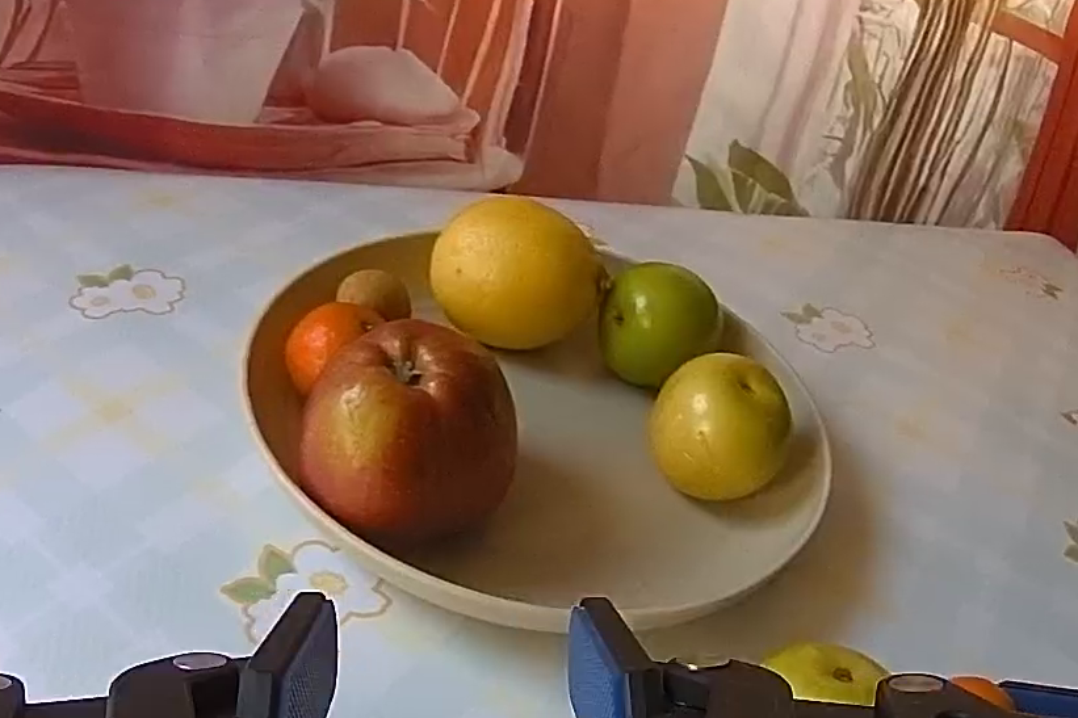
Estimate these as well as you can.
1. To put the pale plate at (586, 519) where the red apple is, should it go right or left in the photo?
[A] left [B] right
A
2. The pale plate at (586, 519) won't move. To reach it, does the lemon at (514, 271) go up or down in the image?
[A] up [B] down
B
3. Does the red apple span more than 3 centimeters in width?
[A] Yes [B] No
A
